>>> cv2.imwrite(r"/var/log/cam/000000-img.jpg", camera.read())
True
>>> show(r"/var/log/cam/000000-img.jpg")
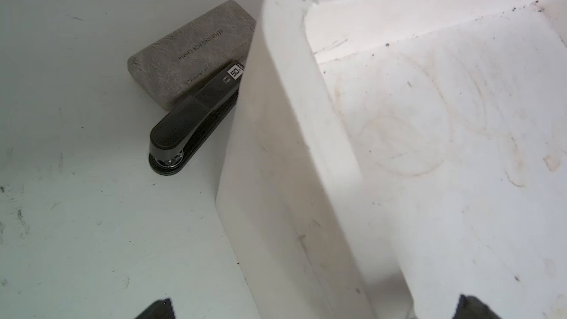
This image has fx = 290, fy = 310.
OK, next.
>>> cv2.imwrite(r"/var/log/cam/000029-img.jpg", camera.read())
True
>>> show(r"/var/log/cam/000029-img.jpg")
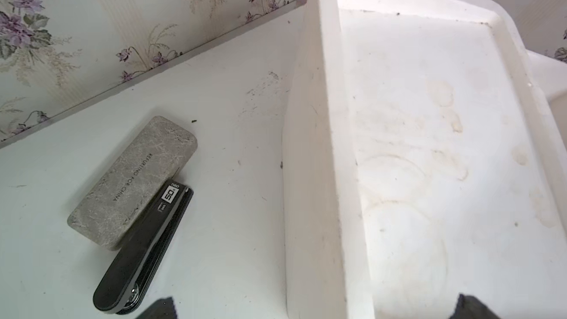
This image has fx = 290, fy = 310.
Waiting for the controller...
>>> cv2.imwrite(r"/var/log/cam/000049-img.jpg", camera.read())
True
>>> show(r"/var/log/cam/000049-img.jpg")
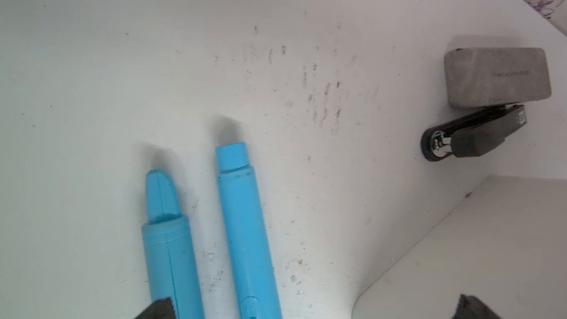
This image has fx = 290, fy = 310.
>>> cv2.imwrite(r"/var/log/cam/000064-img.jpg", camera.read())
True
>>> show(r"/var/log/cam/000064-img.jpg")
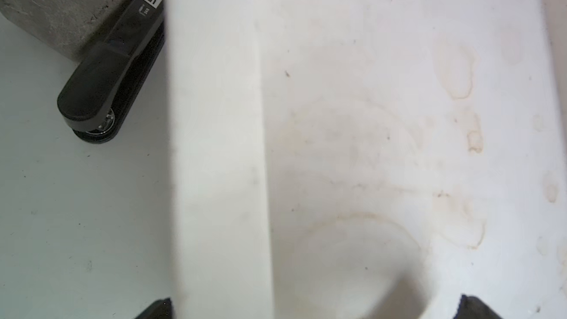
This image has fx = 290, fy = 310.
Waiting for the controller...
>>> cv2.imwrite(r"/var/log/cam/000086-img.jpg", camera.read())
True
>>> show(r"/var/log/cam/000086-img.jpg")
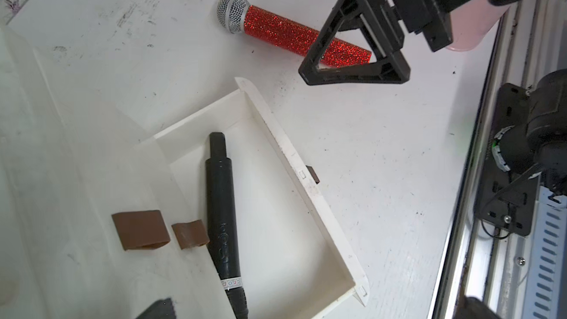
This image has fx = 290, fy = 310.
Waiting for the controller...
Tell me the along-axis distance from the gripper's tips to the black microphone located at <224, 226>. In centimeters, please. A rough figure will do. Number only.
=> 20
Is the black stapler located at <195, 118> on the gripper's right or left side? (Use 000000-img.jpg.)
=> left
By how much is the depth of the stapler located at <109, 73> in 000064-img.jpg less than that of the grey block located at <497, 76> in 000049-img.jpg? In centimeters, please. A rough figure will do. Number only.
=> 12
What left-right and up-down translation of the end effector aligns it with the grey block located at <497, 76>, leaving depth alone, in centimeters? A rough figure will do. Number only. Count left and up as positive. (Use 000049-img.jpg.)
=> [-22, +0]
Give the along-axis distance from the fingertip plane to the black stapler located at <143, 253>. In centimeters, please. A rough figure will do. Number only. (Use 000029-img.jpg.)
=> 18
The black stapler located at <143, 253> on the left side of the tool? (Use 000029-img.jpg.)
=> yep
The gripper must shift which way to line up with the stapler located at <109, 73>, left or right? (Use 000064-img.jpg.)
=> left
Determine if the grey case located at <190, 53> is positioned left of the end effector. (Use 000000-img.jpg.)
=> yep
